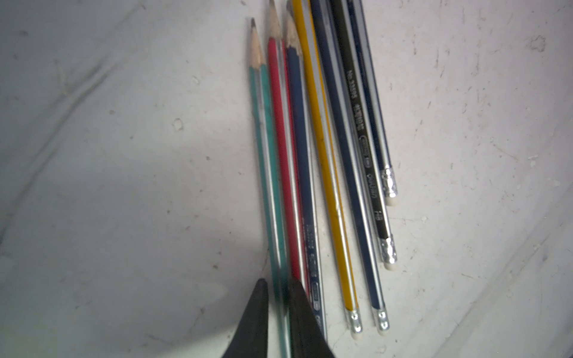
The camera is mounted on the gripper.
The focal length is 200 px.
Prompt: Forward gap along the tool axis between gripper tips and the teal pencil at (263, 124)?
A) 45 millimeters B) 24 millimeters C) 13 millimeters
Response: B

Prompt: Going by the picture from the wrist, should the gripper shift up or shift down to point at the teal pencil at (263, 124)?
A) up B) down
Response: A

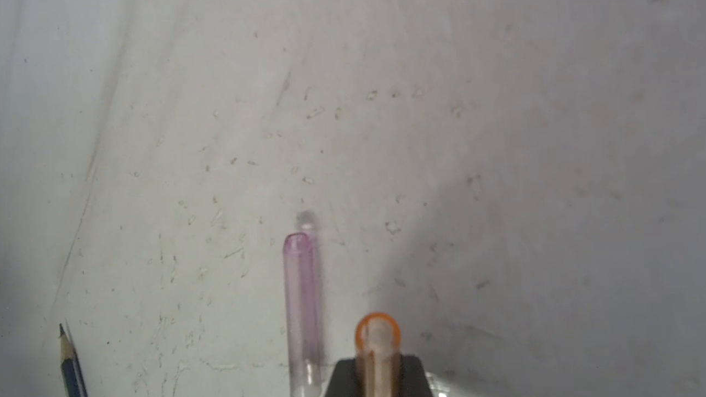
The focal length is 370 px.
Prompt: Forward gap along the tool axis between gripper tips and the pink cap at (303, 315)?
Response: 21 millimeters

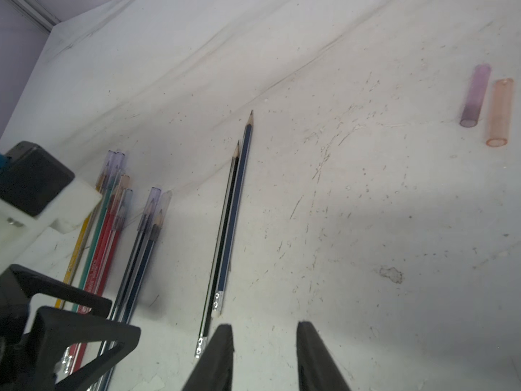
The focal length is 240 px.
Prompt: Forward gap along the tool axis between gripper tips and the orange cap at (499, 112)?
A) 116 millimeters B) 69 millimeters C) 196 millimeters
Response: A

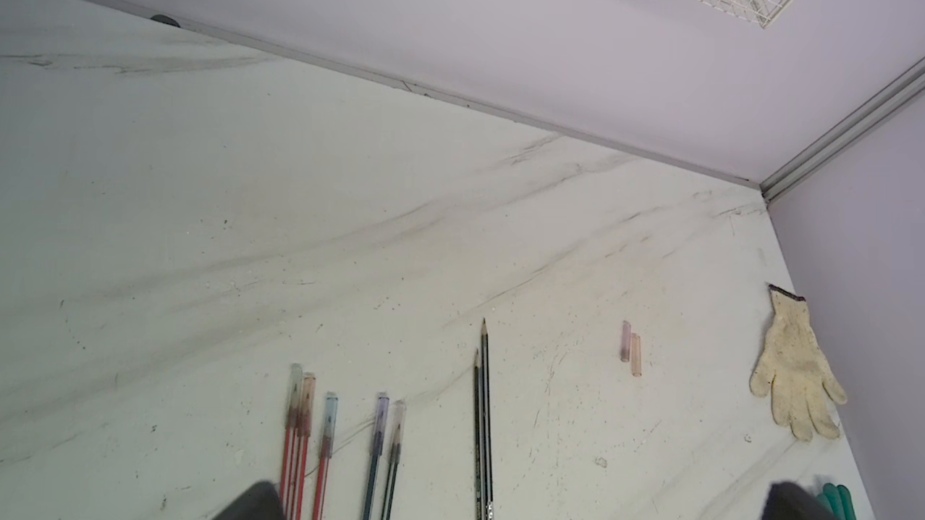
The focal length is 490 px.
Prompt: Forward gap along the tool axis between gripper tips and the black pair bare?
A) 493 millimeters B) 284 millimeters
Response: B

